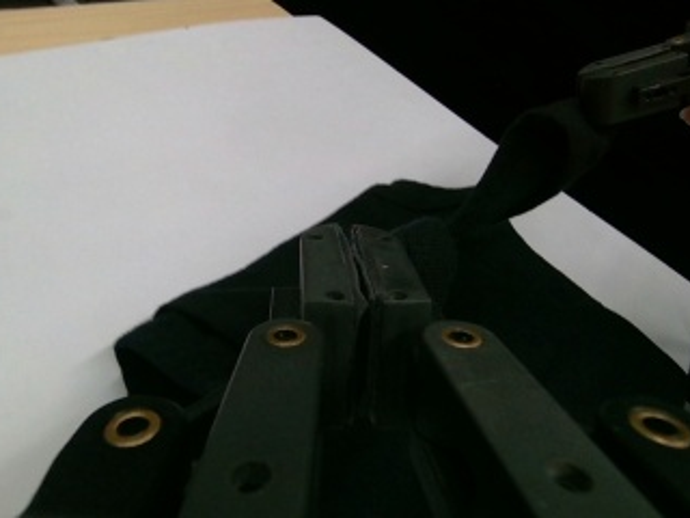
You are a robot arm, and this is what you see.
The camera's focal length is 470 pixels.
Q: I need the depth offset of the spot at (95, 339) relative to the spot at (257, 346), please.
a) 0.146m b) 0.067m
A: a
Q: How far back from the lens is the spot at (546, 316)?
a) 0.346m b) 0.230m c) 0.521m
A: a
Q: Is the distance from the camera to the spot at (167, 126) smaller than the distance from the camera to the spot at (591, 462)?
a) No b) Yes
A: a
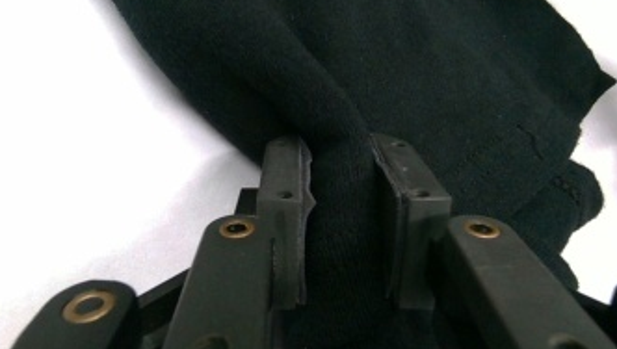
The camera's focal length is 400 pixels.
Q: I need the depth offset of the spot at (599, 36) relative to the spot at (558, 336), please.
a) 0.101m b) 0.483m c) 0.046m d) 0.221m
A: d
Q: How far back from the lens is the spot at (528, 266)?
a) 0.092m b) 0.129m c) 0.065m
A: c
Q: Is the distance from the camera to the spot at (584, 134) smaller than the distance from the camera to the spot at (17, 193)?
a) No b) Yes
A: a
